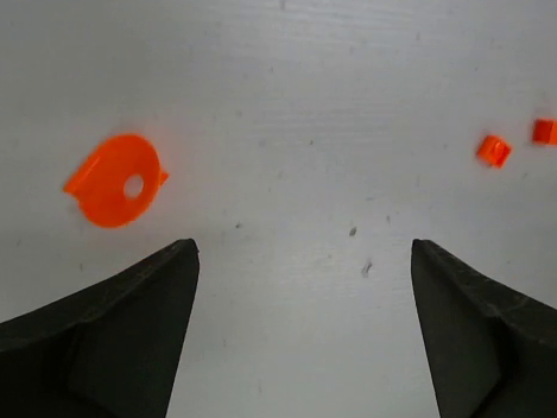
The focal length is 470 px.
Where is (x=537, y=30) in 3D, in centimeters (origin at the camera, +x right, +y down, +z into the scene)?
(16.5, -11.4, 27.8)

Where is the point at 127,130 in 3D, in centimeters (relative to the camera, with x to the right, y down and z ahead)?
(-7.7, -4.1, 24.4)

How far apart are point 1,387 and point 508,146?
11.59 inches

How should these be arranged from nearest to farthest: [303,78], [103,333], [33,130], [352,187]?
[103,333] → [33,130] → [303,78] → [352,187]

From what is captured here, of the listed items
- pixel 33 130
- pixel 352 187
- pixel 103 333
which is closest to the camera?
pixel 103 333

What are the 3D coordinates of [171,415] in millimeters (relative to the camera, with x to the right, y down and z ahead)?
(-64, 125, 289)

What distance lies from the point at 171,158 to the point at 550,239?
26.7 cm

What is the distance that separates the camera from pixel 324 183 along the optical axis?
273 mm

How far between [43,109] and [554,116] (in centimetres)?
30.6

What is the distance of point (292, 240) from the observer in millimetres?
278

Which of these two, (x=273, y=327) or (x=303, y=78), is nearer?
(x=303, y=78)

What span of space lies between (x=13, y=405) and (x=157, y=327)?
54 mm

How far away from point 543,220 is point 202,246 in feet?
0.773

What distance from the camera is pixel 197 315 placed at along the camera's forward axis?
10.90 inches

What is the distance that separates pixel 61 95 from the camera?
0.767 ft

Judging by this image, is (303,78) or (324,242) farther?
(324,242)

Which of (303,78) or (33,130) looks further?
(303,78)

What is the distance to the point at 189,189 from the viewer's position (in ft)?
0.847

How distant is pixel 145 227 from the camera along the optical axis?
25.8 cm

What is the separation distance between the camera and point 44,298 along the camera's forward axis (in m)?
0.256

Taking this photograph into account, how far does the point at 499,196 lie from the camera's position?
30.2 cm

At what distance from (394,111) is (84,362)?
23.0 centimetres

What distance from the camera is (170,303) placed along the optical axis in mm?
131
